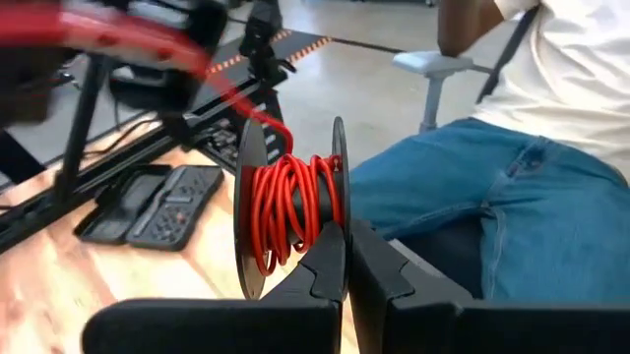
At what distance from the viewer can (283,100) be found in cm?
219.6

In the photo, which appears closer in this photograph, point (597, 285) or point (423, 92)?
point (597, 285)

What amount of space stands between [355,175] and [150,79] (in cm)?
57.9

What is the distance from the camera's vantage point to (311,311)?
34 mm

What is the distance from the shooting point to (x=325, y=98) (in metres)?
2.123

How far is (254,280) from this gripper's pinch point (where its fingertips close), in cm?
3.8

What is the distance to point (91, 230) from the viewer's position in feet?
1.583

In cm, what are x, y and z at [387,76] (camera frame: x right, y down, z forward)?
(48.2, -72.1, 220.2)

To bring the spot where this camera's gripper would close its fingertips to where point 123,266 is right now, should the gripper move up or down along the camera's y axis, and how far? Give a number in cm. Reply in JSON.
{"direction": "down", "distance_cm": 10.1}

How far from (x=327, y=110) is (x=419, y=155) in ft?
4.580

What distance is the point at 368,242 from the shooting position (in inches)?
3.37

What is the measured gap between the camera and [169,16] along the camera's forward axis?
0.132 meters

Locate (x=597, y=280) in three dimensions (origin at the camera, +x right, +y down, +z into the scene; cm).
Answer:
(37.7, 13.6, 42.5)

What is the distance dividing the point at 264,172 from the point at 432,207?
1.943ft

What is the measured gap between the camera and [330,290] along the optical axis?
0.061 meters

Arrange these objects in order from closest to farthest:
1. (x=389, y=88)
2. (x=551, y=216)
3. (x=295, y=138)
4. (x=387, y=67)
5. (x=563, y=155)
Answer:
(x=551, y=216)
(x=563, y=155)
(x=295, y=138)
(x=389, y=88)
(x=387, y=67)

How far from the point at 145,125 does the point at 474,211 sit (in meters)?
0.731

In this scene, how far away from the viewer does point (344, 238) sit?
0.294 ft

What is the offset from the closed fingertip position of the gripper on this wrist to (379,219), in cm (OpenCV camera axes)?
(11.5, 6.1, 53.6)

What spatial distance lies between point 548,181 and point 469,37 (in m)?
0.366

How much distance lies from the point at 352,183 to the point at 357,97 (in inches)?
58.79

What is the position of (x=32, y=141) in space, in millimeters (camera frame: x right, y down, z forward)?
(-2134, -294, 2360)

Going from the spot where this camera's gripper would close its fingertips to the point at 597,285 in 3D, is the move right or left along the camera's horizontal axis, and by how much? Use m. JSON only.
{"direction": "right", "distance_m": 0.362}

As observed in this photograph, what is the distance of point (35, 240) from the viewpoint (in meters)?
0.500

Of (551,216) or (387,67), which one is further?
(387,67)

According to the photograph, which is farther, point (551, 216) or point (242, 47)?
point (242, 47)

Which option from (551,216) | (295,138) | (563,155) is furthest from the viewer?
(295,138)
